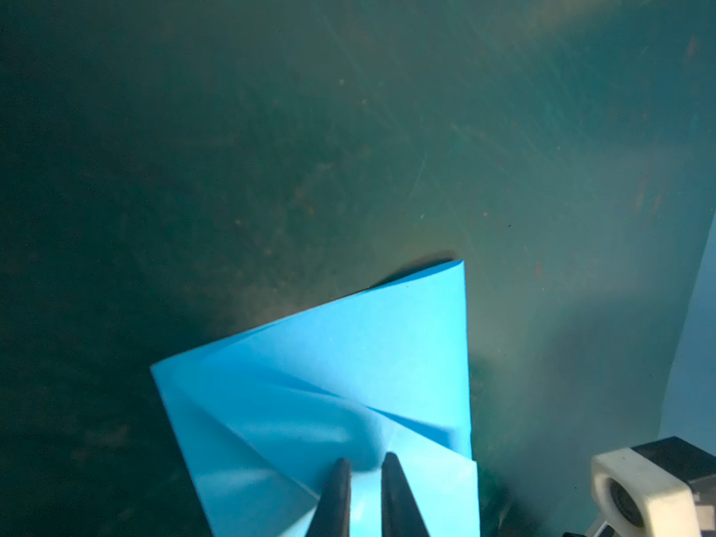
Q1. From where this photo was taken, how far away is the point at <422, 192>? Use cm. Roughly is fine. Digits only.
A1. 9

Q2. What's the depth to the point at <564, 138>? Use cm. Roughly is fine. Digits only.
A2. 13

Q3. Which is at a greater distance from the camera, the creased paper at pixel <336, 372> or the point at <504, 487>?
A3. point at <504, 487>

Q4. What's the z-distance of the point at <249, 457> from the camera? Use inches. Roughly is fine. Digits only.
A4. 3

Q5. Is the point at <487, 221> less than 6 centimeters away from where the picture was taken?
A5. No

